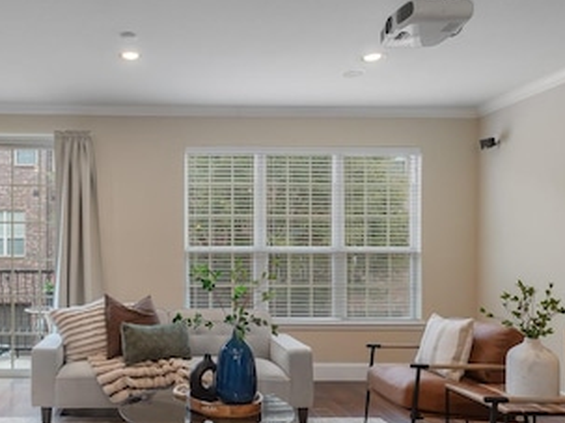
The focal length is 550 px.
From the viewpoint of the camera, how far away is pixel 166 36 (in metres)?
3.70

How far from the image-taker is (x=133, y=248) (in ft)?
17.4

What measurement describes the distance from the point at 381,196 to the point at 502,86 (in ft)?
4.56

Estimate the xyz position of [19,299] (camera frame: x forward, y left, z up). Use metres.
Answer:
(5.07, 2.62, -0.86)

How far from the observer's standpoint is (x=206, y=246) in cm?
551

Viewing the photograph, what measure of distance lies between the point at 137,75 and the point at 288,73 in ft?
3.98

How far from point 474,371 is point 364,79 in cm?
243

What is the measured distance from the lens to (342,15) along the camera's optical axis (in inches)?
143

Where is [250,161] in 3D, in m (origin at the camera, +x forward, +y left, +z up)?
(5.72, 0.35, 0.50)

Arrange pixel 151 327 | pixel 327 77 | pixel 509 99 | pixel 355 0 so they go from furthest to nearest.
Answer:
1. pixel 509 99
2. pixel 327 77
3. pixel 151 327
4. pixel 355 0

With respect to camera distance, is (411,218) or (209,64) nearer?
(209,64)

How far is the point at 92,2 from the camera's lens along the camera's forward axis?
123 inches

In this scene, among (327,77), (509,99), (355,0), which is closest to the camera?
(355,0)

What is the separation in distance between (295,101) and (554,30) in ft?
6.91

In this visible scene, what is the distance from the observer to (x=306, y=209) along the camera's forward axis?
5.84 m

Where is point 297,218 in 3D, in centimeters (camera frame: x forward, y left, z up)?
(582, -11, -9)

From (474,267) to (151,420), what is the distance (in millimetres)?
4376

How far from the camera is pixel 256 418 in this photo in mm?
2686

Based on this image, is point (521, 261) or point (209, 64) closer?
point (209, 64)

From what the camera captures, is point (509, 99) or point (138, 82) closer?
point (138, 82)

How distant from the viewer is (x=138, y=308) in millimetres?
4222

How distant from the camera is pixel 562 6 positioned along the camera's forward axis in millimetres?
3750

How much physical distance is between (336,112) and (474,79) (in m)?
1.26
